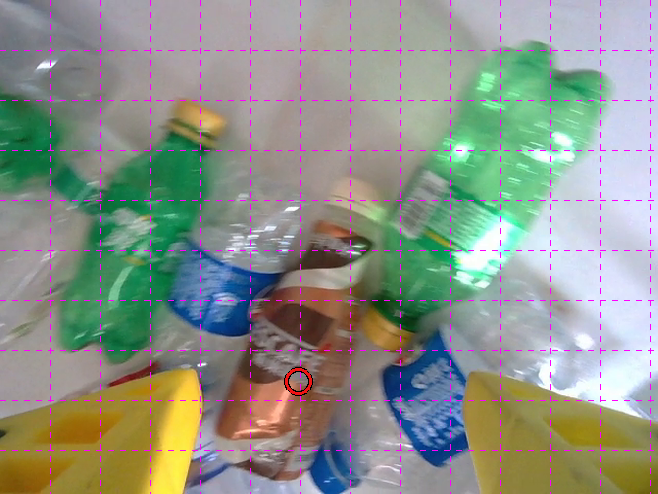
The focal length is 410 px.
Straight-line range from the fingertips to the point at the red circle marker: 0.114 m.
